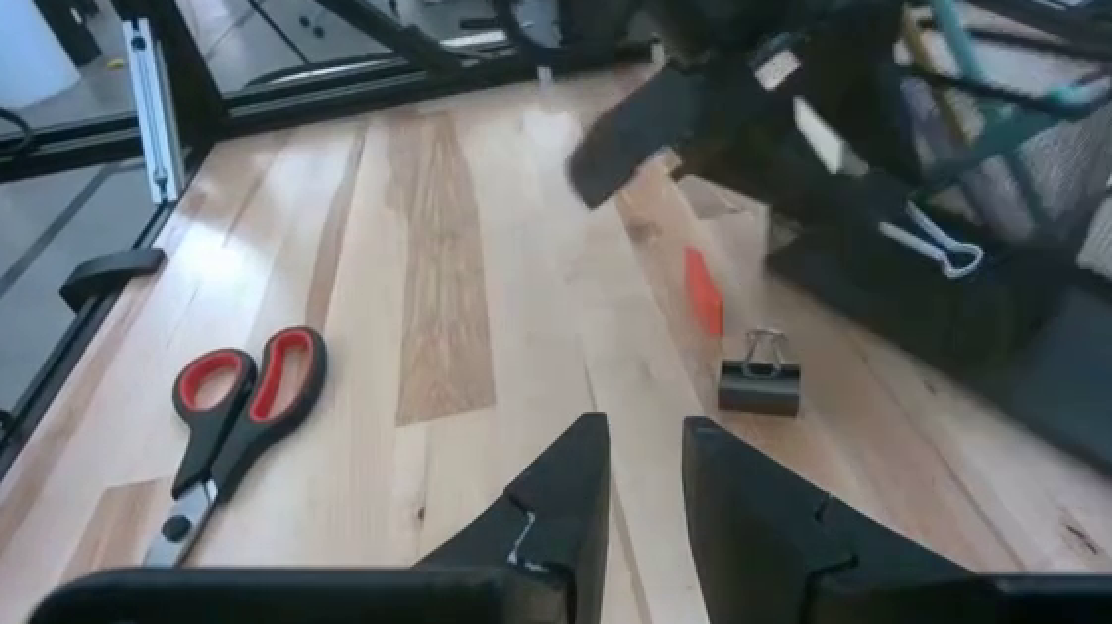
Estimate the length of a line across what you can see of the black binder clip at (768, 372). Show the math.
True size ≈ 3.1 cm
Endpoints: (722, 372), (799, 372)
Apparent size = 799 − 722 = 77 px
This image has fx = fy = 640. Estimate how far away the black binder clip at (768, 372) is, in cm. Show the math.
Depth = focal length × true size ÷ apparent size = 640 × 3.1 ÷ 77 = 25.8 cm
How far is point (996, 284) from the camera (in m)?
0.28
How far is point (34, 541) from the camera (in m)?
0.26
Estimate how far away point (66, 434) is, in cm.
31.0
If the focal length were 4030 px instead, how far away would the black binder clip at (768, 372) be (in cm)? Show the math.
Depth = focal length × true size ÷ apparent size = 4030 × 3.1 ÷ 77 = 162.2 cm
